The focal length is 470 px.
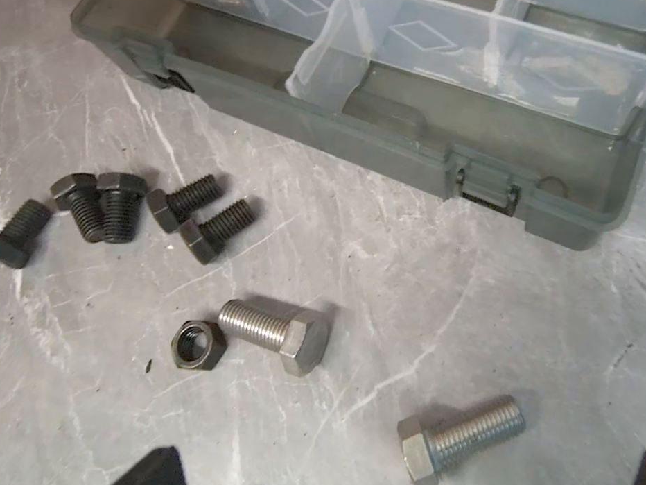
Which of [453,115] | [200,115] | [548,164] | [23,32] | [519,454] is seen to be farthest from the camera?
[23,32]

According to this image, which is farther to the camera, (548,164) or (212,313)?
(212,313)

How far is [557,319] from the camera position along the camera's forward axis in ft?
0.649

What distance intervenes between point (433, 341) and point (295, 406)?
0.225 feet

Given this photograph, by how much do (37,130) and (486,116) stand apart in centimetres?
27.9

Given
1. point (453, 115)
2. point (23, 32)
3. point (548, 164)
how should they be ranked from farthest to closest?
1. point (23, 32)
2. point (453, 115)
3. point (548, 164)

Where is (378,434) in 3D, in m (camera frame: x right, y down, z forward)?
(0.026, 0.078, 0.209)

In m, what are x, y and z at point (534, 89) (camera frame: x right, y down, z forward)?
(0.105, -0.071, 0.212)

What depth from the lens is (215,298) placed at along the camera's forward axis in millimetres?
253

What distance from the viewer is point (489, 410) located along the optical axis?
186mm

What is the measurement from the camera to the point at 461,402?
20.2cm

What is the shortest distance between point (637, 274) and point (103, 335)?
263 millimetres

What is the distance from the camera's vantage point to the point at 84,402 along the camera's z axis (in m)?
0.257

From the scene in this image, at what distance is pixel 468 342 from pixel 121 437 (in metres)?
0.167

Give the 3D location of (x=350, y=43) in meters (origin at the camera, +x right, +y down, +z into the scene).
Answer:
(0.015, -0.098, 0.239)

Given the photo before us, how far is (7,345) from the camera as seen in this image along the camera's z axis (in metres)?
0.282

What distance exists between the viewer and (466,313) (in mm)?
211

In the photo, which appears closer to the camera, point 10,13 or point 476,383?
point 476,383

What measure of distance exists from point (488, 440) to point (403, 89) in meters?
0.172

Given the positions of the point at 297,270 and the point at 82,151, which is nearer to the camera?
the point at 297,270

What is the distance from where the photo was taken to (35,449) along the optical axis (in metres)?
0.258

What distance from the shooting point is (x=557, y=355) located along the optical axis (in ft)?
0.636

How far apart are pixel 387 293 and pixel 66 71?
0.861 feet
